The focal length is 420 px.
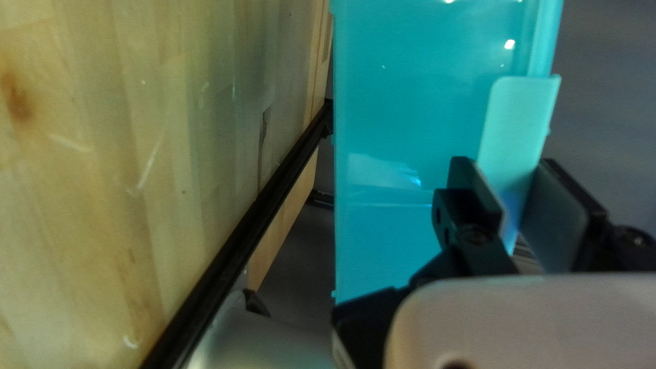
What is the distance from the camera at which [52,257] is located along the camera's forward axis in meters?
0.178

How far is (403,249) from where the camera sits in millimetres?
186

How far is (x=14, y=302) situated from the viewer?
16.4cm

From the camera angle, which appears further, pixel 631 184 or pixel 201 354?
pixel 631 184

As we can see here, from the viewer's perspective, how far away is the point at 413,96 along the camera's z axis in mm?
153

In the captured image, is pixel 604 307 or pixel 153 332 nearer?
pixel 604 307

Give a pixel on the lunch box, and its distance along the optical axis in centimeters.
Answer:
(409,117), 15.6 centimeters

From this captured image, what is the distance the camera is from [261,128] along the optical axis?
38.8 cm

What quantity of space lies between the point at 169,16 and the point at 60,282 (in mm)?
138

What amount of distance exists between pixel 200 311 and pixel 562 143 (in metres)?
0.645

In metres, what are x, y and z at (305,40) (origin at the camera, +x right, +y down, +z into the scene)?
(-0.024, -0.158, 0.454)

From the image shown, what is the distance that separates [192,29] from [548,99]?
7.61 inches

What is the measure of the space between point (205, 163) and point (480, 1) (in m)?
0.216

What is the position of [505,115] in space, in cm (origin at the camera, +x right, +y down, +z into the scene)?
(5.8, -2.3, 13.4)

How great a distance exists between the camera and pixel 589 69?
635 millimetres

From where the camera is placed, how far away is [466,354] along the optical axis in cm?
6.6

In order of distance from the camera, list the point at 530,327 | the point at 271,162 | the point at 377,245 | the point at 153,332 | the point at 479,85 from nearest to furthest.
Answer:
the point at 530,327 < the point at 479,85 < the point at 377,245 < the point at 153,332 < the point at 271,162

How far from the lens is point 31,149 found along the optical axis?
6.12 inches
